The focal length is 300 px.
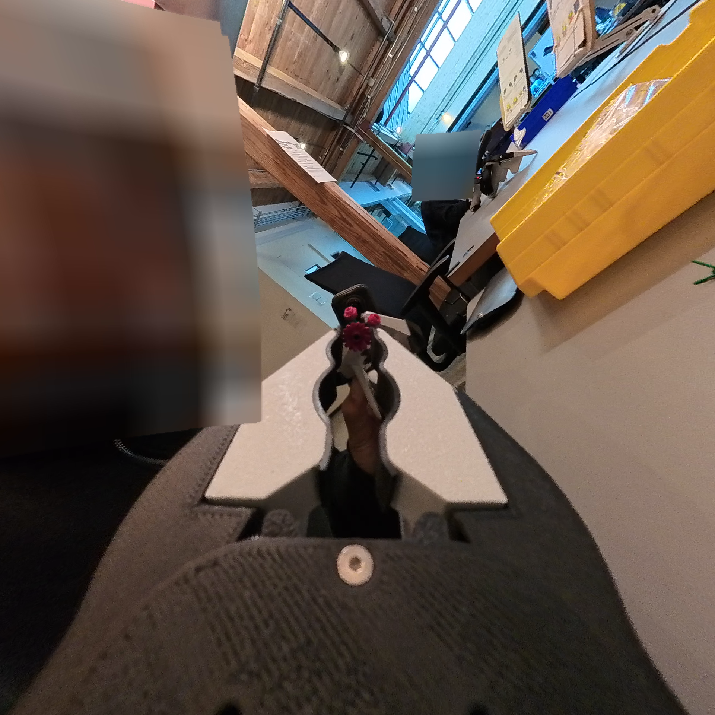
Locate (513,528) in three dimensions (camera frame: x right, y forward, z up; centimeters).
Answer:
(3.1, 5.9, -3.4)

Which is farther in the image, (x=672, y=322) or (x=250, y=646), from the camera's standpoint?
(x=672, y=322)

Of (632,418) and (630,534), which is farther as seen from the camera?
(632,418)

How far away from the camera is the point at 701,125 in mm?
244

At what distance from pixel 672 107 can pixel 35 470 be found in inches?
22.47

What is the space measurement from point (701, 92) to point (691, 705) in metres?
0.383

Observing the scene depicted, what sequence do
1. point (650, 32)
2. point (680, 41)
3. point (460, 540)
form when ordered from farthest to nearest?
1. point (650, 32)
2. point (680, 41)
3. point (460, 540)

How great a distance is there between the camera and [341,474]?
31.2 centimetres

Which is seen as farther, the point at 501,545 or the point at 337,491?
the point at 337,491

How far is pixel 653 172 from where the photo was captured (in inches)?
10.51

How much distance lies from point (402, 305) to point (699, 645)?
115.6 cm

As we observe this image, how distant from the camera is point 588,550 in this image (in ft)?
0.183

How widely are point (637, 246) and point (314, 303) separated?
14.706 ft

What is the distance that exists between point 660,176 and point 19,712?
1.445 ft

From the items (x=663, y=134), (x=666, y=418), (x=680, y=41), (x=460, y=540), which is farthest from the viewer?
(x=680, y=41)

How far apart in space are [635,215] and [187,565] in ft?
1.365

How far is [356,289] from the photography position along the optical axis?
31.3cm

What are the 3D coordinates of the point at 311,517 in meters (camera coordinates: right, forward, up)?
(-0.048, 0.312, -0.167)

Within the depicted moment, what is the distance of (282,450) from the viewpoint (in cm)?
7.4

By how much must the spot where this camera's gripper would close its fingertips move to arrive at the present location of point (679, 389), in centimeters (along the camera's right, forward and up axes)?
(19.0, 2.4, -3.3)

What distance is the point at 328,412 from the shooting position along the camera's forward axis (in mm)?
4010

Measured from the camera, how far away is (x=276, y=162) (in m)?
1.759

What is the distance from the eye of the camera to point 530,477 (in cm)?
6.8

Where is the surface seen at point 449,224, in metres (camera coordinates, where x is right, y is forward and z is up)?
(0.599, 1.958, 0.869)

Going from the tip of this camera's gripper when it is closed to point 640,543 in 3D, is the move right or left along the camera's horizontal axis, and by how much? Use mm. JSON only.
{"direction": "right", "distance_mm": 136}

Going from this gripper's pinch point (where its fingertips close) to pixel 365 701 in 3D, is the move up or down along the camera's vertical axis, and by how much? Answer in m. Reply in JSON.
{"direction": "down", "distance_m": 0.057}

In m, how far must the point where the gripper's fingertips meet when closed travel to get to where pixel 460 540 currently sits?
0.107
